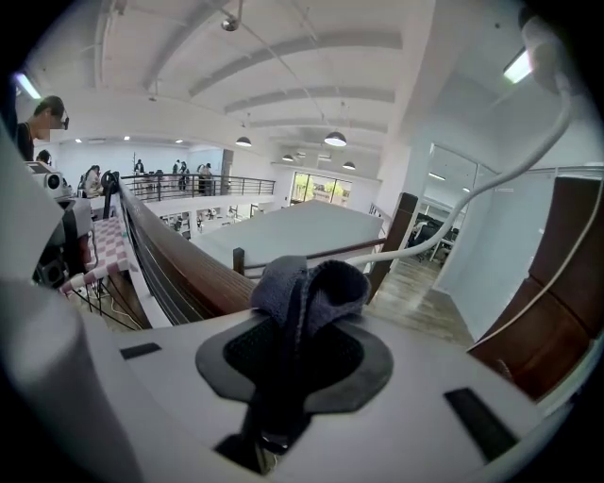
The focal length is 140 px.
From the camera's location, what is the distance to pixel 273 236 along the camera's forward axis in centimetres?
204.7

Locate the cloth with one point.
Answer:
[307,287]

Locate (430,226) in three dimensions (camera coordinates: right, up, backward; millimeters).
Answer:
(3371, 344, -2939)

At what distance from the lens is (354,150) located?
5251 mm

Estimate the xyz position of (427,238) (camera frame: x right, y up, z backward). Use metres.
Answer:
(3.392, 0.052, -3.066)

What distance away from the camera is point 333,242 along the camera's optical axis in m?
1.638

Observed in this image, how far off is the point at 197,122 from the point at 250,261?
4.815 meters

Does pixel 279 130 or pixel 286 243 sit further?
pixel 279 130

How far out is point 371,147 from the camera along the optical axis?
4.595 m

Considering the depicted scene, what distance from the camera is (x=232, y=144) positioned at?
4.551 m

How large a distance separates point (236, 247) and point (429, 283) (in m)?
4.057

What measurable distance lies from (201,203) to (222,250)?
3.357m

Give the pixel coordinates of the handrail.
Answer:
(174, 262)

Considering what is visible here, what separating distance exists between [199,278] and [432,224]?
464.4 cm

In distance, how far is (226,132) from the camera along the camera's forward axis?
4.106 meters

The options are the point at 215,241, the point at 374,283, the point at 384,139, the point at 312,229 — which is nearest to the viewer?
the point at 374,283

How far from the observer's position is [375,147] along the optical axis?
4527mm

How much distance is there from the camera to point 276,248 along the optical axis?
6.811 ft

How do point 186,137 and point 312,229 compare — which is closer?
point 312,229
